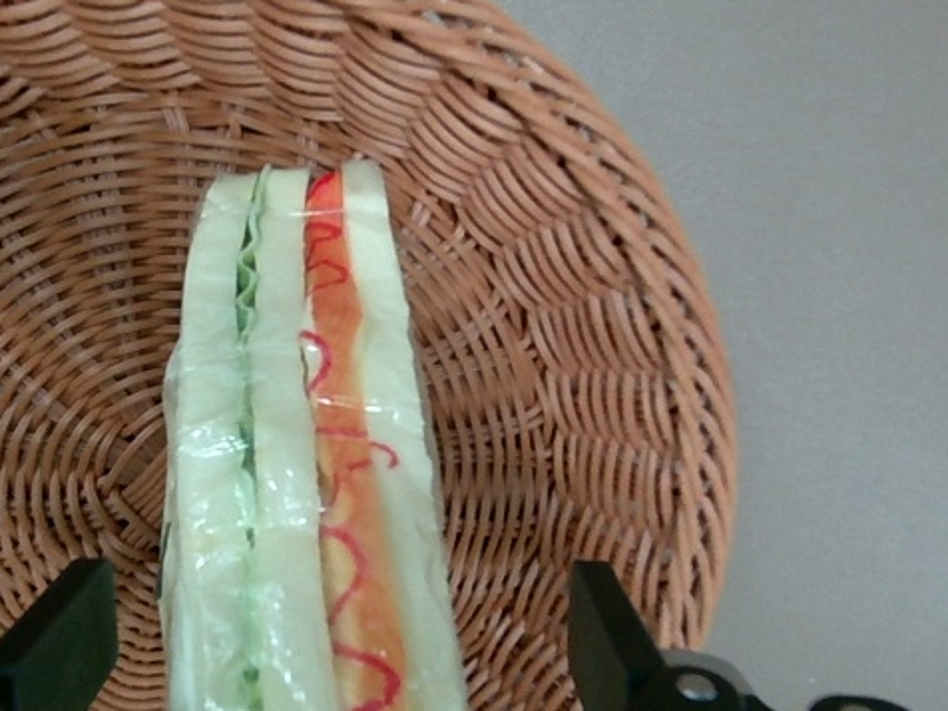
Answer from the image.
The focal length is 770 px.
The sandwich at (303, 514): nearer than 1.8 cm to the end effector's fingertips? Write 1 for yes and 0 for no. 0
